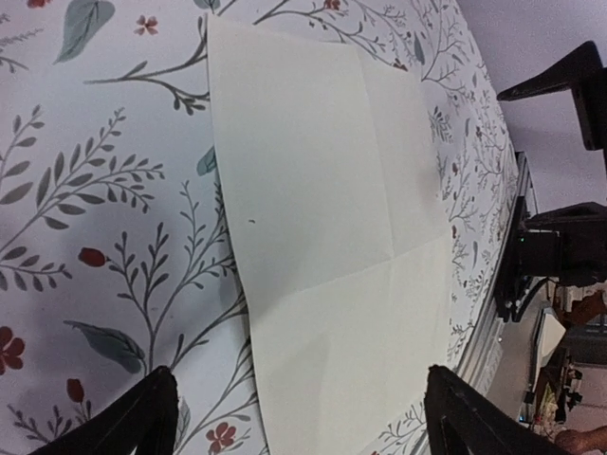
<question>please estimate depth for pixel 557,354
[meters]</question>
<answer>2.287 meters</answer>
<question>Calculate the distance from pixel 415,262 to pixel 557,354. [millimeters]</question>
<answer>3429 millimeters</answer>
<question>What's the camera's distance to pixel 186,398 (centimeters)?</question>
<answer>11.2 centimeters</answer>
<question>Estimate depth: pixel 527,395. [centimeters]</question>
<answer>55.6 centimeters</answer>
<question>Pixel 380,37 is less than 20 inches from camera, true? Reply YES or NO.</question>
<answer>YES</answer>
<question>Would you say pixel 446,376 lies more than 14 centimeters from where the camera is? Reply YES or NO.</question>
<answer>NO</answer>
